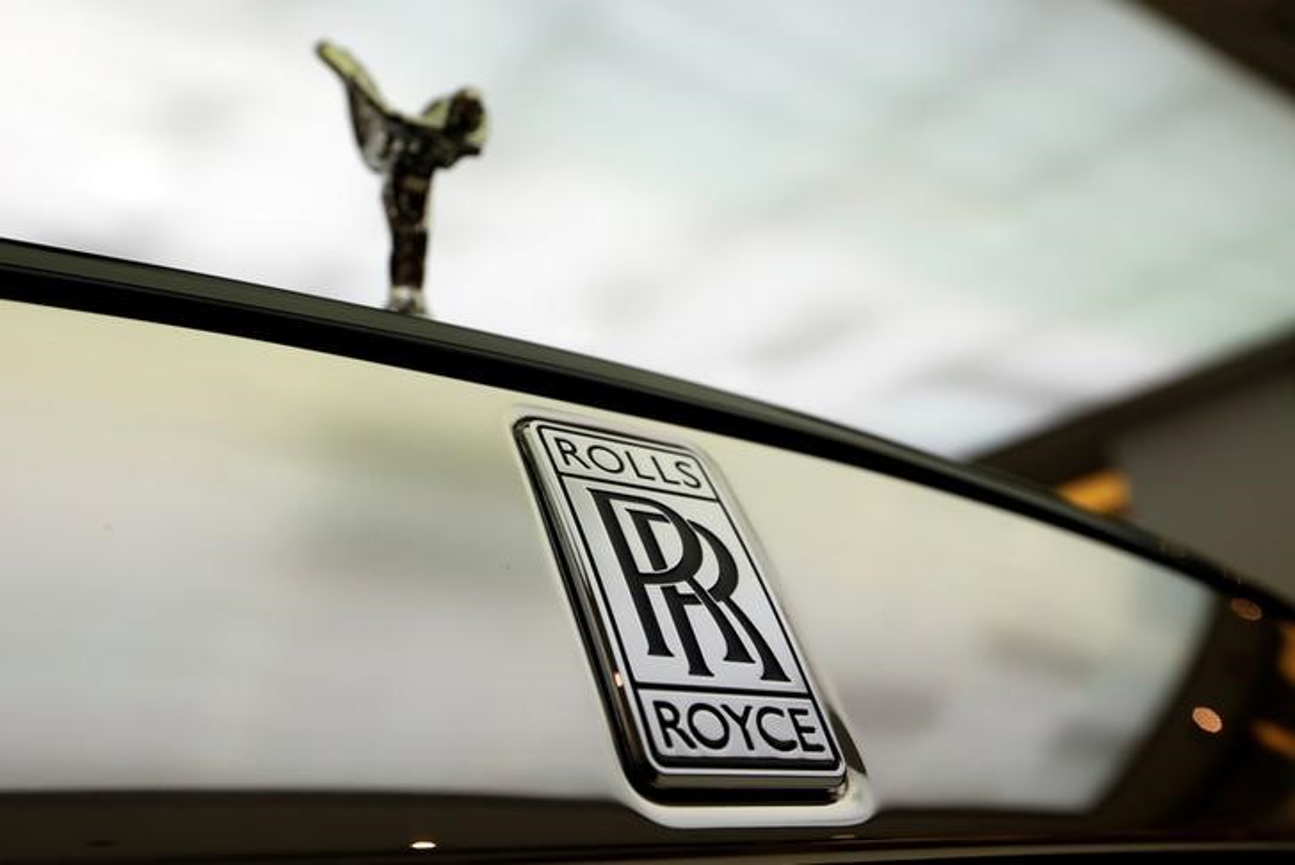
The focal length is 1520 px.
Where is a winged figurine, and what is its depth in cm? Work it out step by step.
Pixel: (410, 162)
Opposite edges: (349, 52), (424, 312)
Size in pixels = sqrt((424 - 349)^2 + (312 - 52)^2) = 271 px
Physical size: about 9.0 cm
Depth = focal length * physical size / size in pixels = 1520 * 9.0 / 271 = 50.5 cm
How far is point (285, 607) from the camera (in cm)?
27.2
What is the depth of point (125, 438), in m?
0.282
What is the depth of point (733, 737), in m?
0.294
